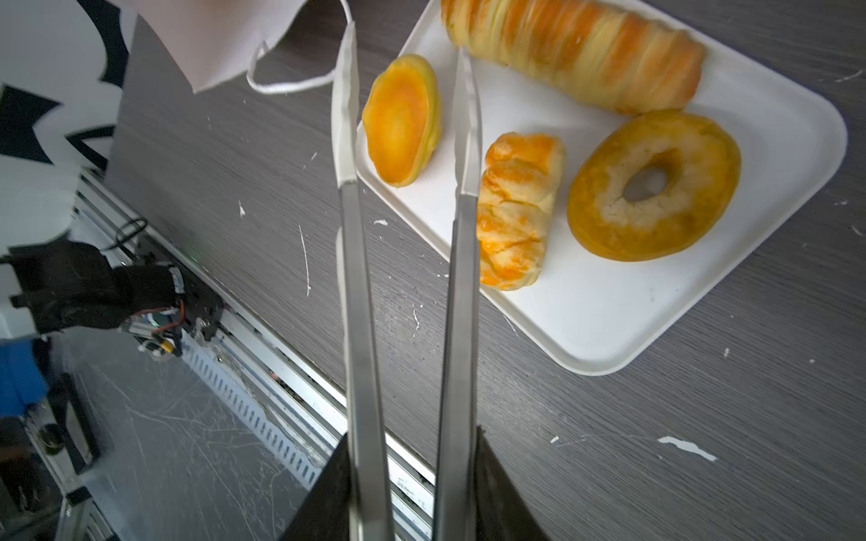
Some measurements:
Tool tip up/down in camera frame to the glossy orange-yellow toy pastry at (521, 179): Up.
the white tray at (596, 309) horizontal side vs hand: Right.
gripper advance needed to reach the glossy orange-yellow toy pastry at (521, 179): 6.1 in.
the glossy orange-yellow toy pastry at (521, 179) offset left or right of the jaws: 3.1 in right.
forward gap from the jaw tips along the tool axis to the white tray at (596, 309): 5.5 in.
